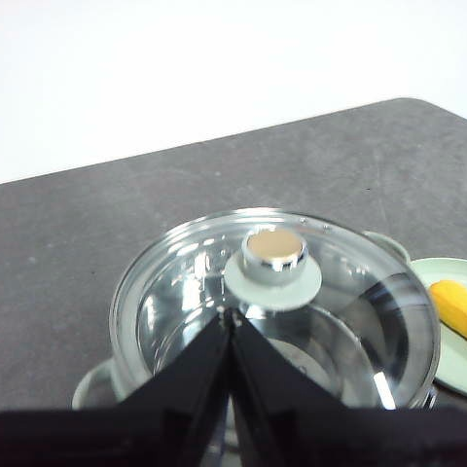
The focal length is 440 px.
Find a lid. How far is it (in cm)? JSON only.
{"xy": [198, 272], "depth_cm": 40.9}
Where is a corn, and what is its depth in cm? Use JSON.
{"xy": [462, 311], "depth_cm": 47.6}
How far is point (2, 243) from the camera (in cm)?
60.7
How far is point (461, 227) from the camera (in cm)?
62.7
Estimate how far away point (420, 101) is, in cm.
99.0
